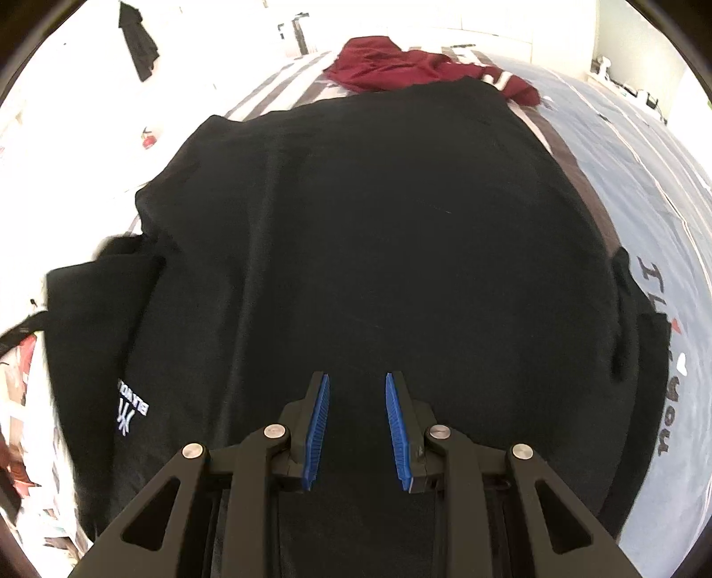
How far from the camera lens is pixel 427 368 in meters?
0.15

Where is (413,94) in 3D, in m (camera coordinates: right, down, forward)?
(0.086, -0.329, 0.326)

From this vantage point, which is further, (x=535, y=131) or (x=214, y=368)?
(x=535, y=131)

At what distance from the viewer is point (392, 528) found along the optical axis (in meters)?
0.11

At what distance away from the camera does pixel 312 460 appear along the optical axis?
0.241ft

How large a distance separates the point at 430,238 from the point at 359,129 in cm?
20.0

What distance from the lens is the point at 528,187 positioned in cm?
20.4

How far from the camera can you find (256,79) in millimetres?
575

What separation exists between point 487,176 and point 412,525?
0.916 ft

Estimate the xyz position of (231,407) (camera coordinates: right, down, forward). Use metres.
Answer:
(-0.083, 0.066, 0.160)

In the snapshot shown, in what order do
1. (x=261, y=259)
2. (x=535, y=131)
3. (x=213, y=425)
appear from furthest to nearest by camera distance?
1. (x=535, y=131)
2. (x=261, y=259)
3. (x=213, y=425)

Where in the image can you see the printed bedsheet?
[667,187]

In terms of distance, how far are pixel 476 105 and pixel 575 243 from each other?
276 mm

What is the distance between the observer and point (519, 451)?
6.3 cm

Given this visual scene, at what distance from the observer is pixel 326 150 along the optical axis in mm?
275

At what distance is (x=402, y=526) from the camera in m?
0.11

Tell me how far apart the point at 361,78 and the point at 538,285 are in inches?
16.95

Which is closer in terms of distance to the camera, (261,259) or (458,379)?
(458,379)
